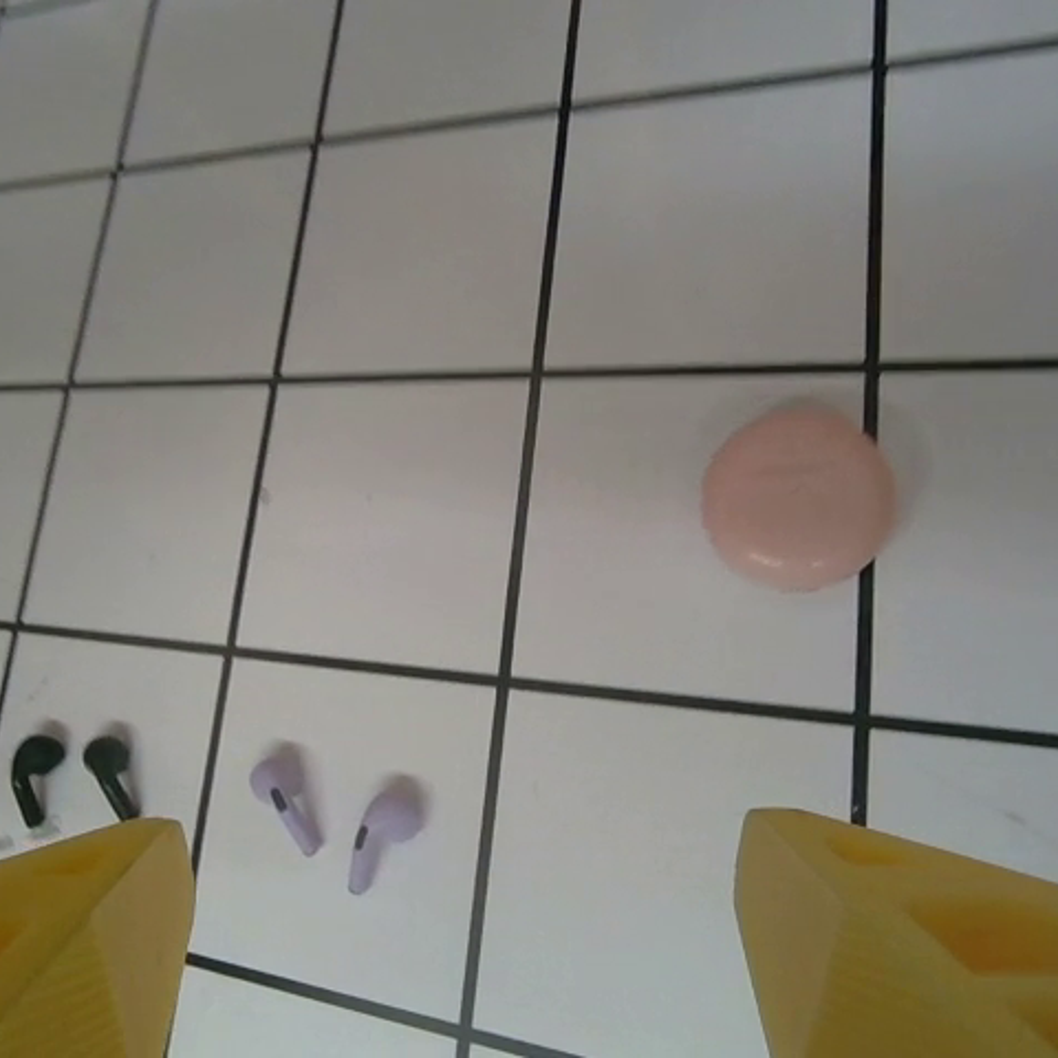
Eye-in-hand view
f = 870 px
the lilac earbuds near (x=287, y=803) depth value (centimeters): 27.1
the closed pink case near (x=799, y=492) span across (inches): 1.9
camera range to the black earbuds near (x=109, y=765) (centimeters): 30.0
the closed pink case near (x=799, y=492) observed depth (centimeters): 22.9
